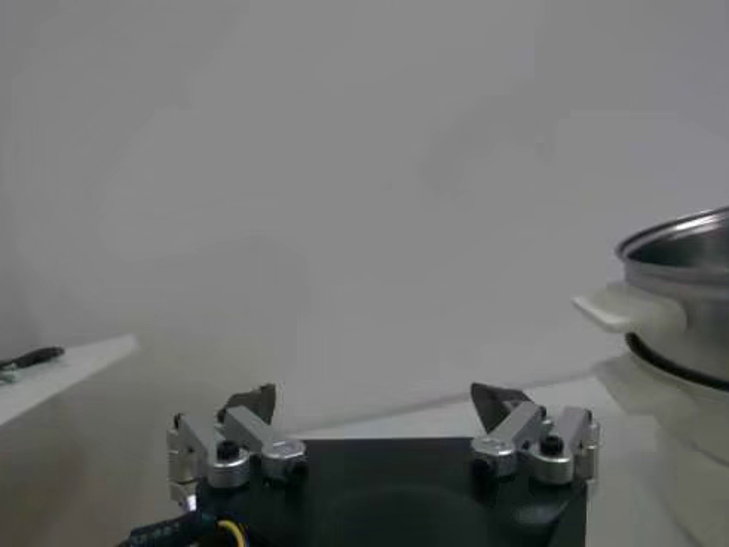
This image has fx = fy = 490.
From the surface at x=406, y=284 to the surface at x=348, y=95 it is 0.266 metres.
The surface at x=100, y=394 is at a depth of 0.736 metres.
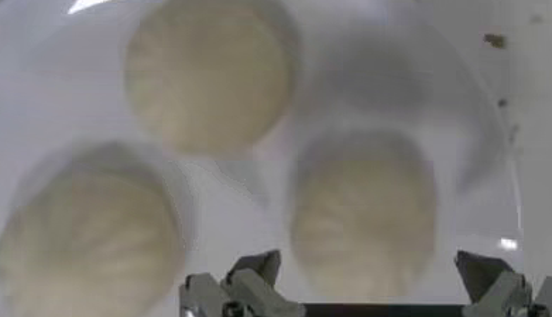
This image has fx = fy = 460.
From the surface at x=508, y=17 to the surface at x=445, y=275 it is 0.151 metres.
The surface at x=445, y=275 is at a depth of 0.252 metres.
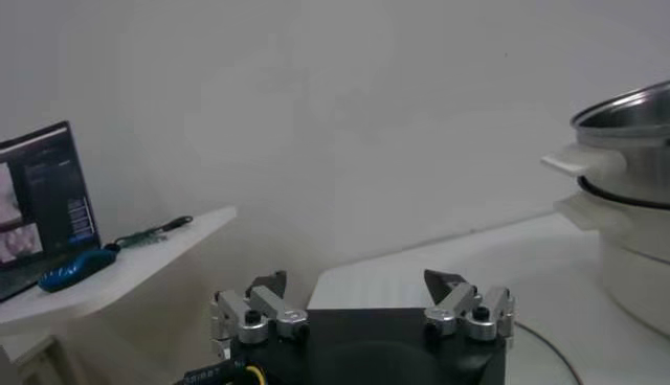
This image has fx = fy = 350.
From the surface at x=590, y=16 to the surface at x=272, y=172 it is 0.656 metres.
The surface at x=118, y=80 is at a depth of 0.740 metres.
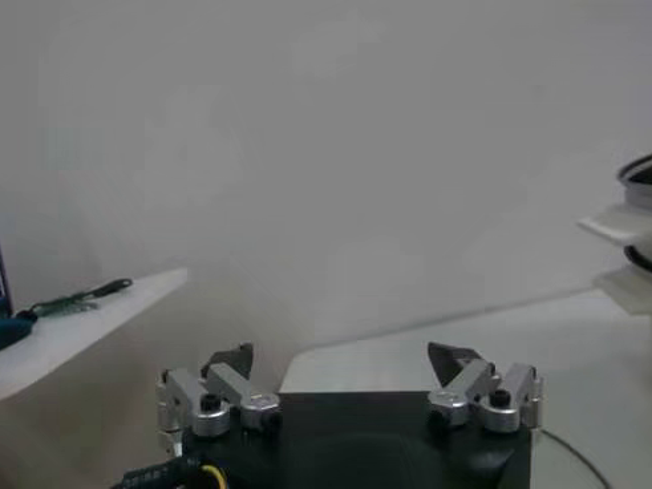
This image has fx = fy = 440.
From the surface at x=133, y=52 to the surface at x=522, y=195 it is 0.657 metres.
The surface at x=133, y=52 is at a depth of 0.699 metres.
